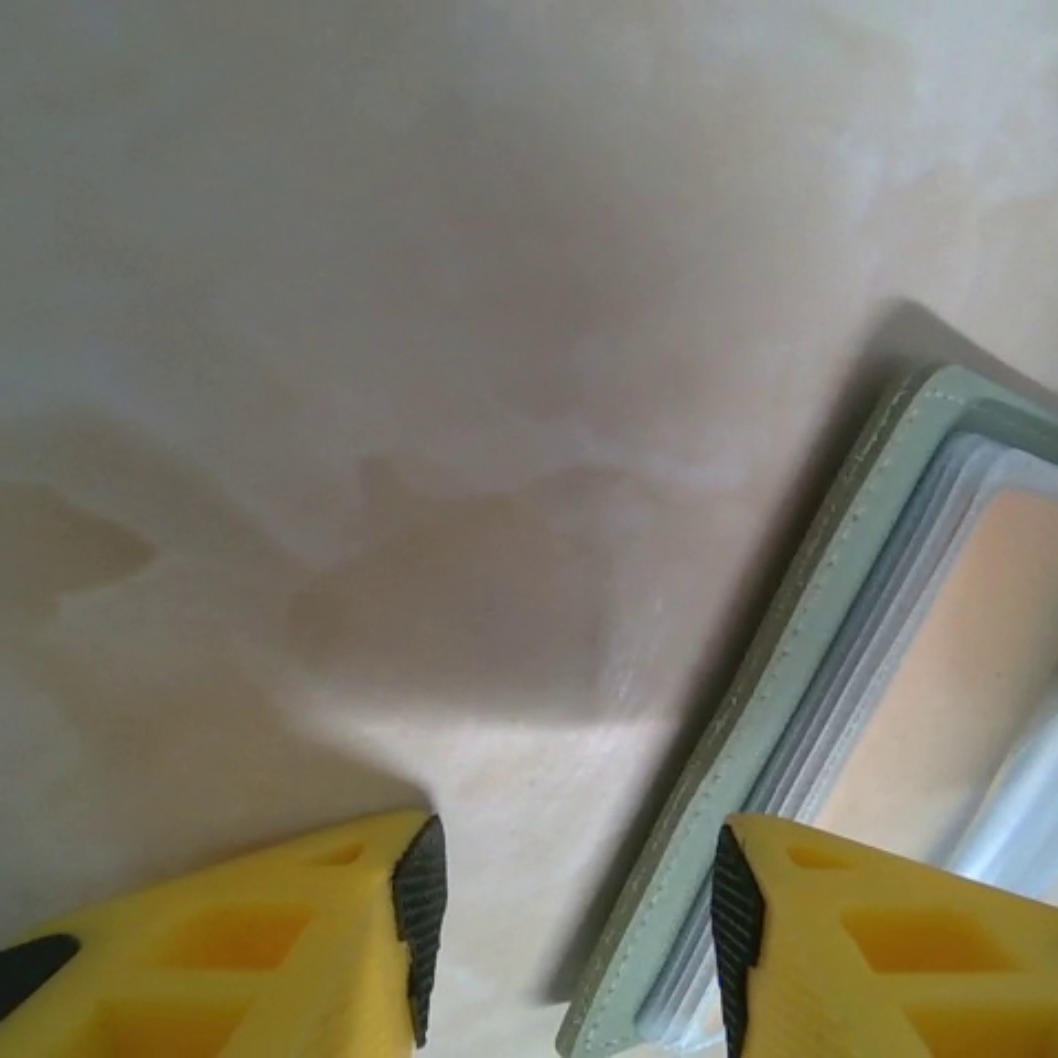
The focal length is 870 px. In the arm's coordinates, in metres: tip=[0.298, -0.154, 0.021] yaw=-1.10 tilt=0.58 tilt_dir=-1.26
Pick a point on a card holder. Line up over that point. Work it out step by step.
Card holder: pixel (759, 739)
Going straight down, the gripper lands at: (535, 802)
Offset right in the picture ~ 0.029 m
Offset up in the picture ~ 0.001 m
Picture right, in the arm's axes = (cos(yaw), sin(yaw)) = (cos(-1.10), sin(-1.10)) = (0.454, -0.891)
Picture up, in the arm's axes = (-sin(yaw), cos(yaw)) = (0.891, 0.454)
Move = offset right * picture right + offset up * picture up = 0.029 * (0.454, -0.891) + 0.001 * (0.891, 0.454) = (0.014, -0.025) m
New position = tip + move = (0.298, -0.154) + (0.014, -0.025) = (0.312, -0.179) m
Length of the move = sqrt(0.014**2 + (-0.025)**2) = 0.029 m
Already lined up (within 0.02 m)? 0.029 >= 0.02, so no
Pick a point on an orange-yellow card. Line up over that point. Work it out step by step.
Orange-yellow card: pixel (968, 664)
Going straight down, the gripper lands at: (535, 802)
Offset right in the picture ~ 0.067 m
Offset up in the picture ~ -0.003 m
Picture right, in the arm's axes = (cos(yaw), sin(yaw)) = (cos(-1.10), sin(-1.10)) = (0.454, -0.891)
Picture up, in the arm's axes = (-sin(yaw), cos(yaw)) = (0.891, 0.454)
Move = offset right * picture right + offset up * picture up = 0.067 * (0.454, -0.891) + (-0.003) * (0.891, 0.454) = (0.028, -0.061) m
New position = tip + move = (0.298, -0.154) + (0.028, -0.061) = (0.326, -0.215) m
Length of the move = sqrt(0.028**2 + (-0.061)**2) = 0.067 m
Already lined up (within 0.02 m)? 0.067 >= 0.02, so no
